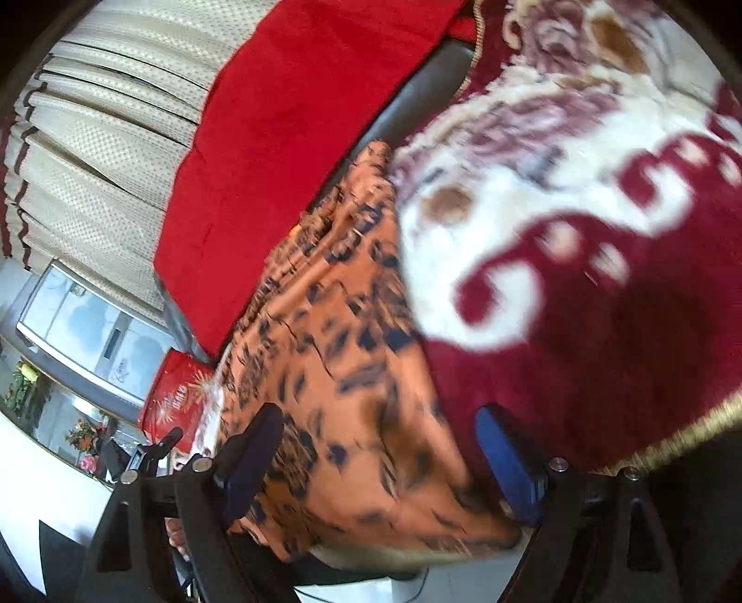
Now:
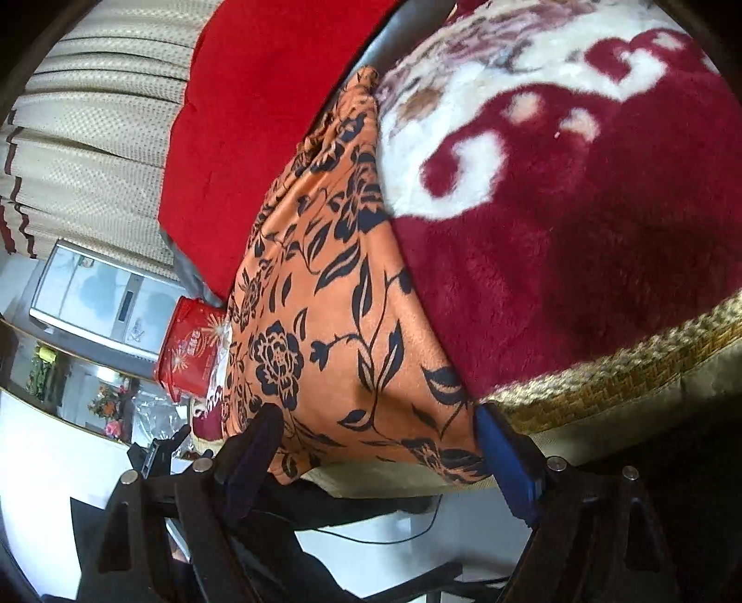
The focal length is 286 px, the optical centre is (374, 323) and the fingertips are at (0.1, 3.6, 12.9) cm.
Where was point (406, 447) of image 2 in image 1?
[421, 541]
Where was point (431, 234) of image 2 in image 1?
[465, 366]
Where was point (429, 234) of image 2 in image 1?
[463, 366]
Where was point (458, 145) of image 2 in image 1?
[493, 272]
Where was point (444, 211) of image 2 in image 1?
[479, 343]
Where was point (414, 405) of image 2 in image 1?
[436, 512]
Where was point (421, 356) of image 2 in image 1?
[448, 476]
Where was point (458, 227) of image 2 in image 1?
[493, 364]
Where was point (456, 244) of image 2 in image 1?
[490, 380]
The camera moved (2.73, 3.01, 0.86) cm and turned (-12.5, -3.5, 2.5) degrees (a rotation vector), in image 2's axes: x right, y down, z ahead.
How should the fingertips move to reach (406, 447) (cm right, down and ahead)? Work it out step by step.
In image 1: (421, 541)
Lens distortion: too large to triangulate
Estimated depth ≈ 14.3 cm
Right of the camera ≈ 1.7 cm
Down from the camera ≈ 6.7 cm
Offset = (right, down, depth) − fingertips = (1.7, 6.7, 14.3) − (0.1, 3.6, 12.9) = (1.6, 3.1, 1.4) cm
Is that point where the fingertips would close? no
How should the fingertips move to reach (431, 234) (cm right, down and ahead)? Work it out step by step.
In image 1: (465, 366)
Lens distortion: too large to triangulate
Estimated depth ≈ 13.0 cm
Right of the camera ≈ 2.7 cm
Down from the camera ≈ -4.2 cm
Offset = (right, down, depth) − fingertips = (2.7, -4.2, 13.0) − (0.1, 3.6, 12.9) = (2.6, -7.8, 0.1) cm
Is that point where the fingertips would close? no
